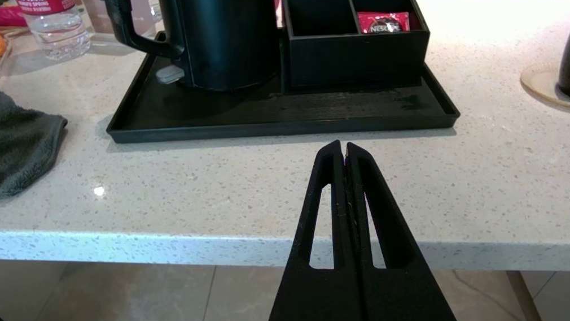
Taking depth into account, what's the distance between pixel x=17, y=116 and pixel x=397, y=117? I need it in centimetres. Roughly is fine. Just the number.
38
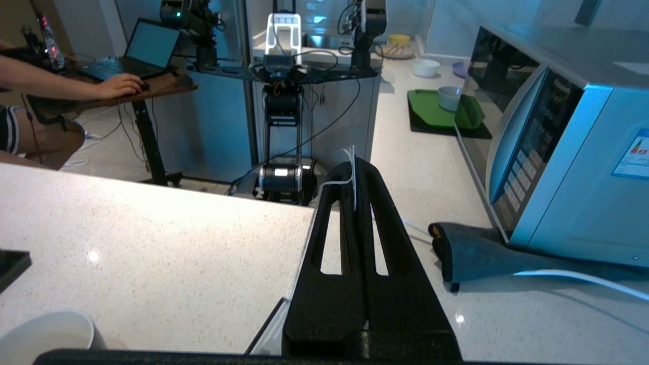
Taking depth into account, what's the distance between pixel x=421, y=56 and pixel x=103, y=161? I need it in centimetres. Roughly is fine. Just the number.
209
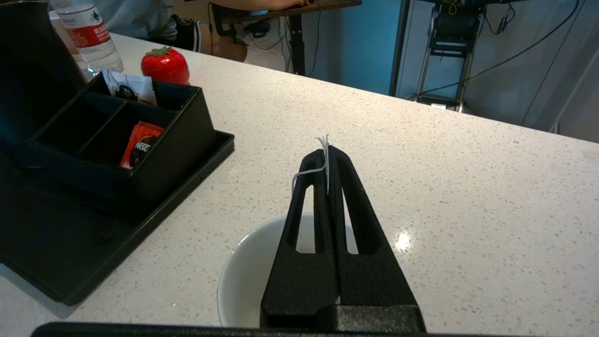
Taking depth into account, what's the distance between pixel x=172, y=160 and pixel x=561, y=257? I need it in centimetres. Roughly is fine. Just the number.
37
